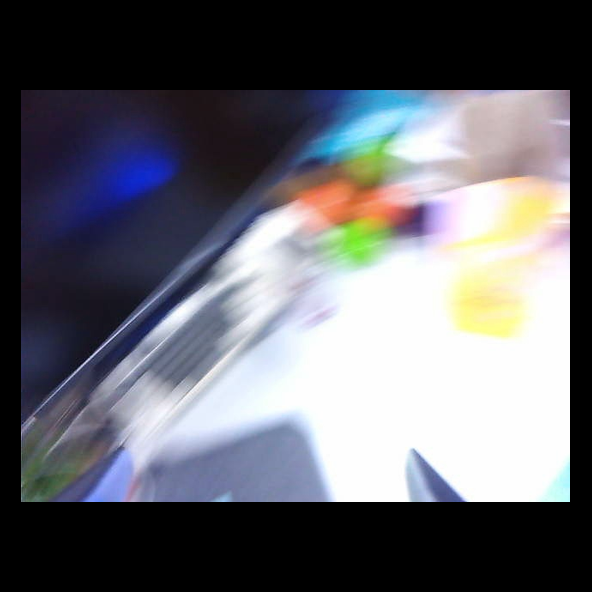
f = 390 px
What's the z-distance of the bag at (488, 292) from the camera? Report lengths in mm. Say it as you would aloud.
Four hundred eighty-two millimetres.
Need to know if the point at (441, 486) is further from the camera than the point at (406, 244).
No.
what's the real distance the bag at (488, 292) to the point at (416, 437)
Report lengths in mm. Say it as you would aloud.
Two hundred four millimetres.
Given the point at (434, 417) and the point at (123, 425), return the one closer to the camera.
The point at (434, 417).
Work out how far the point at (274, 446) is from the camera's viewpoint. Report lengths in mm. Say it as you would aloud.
Five hundred twenty-five millimetres.
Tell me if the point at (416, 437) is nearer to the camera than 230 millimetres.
No.
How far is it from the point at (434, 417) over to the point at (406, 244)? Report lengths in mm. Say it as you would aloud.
Two hundred eighty-eight millimetres.
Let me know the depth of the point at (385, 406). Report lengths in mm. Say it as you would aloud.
Five hundred thirty-two millimetres.
